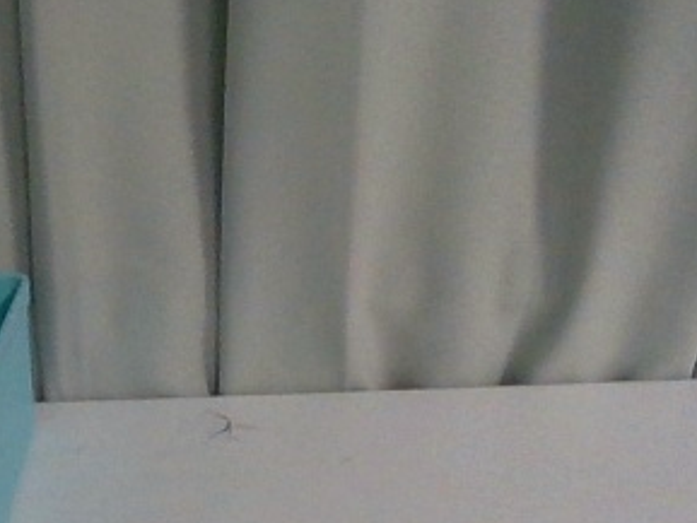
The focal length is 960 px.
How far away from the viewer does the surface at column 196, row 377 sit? 0.625 meters
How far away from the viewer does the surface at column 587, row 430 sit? 0.619 meters
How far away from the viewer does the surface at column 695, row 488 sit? 0.569 meters
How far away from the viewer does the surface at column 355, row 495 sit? 0.544 meters
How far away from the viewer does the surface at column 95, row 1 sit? 0.503 meters
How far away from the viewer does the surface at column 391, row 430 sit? 0.606 meters
